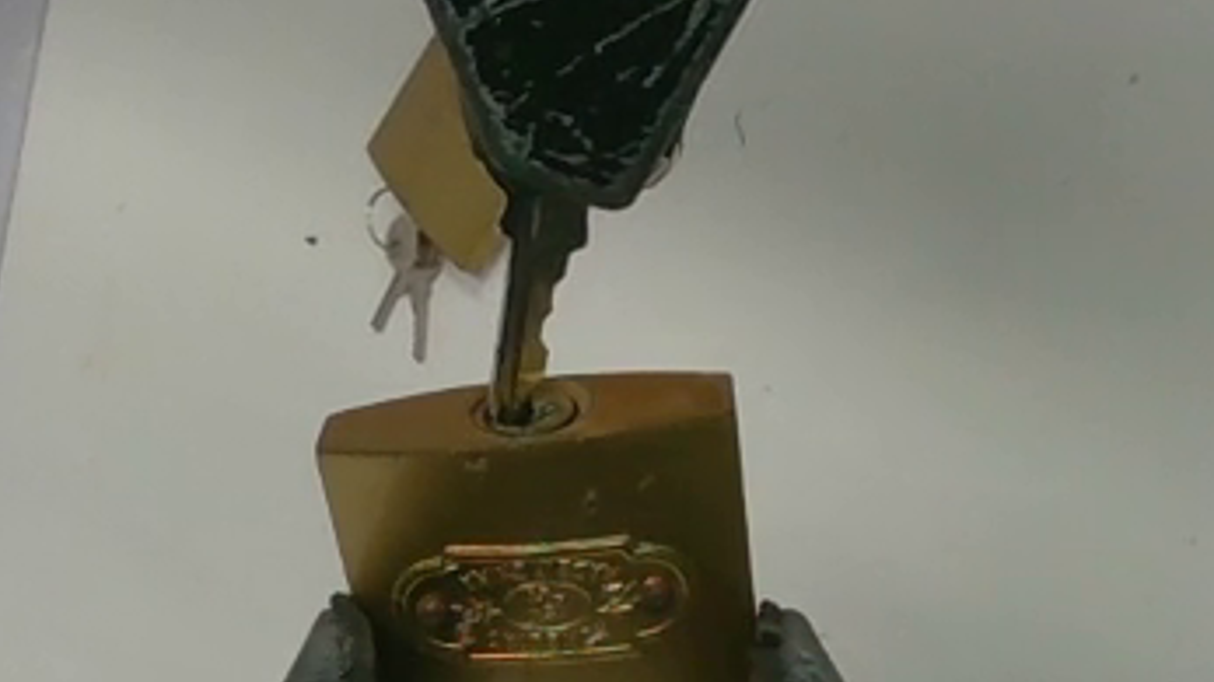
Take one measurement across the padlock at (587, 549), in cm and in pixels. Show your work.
Real size ~ 3.5 cm
Edge pixels: (348, 574), (745, 533)
Apparent size = sqrt((745 - 348)**2 + (574 - 533)**2) = 399 px
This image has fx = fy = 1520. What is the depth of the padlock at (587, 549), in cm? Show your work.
Depth = focal length * real size / apparent size = 1520 * 3.5 / 399 = 13.3 cm
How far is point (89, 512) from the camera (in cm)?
64.9
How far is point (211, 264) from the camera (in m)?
0.594
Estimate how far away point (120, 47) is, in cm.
63.9
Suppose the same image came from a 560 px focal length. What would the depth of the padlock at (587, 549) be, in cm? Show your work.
Depth = focal length * real size / apparent size = 560 * 3.5 / 399 = 4.9 cm
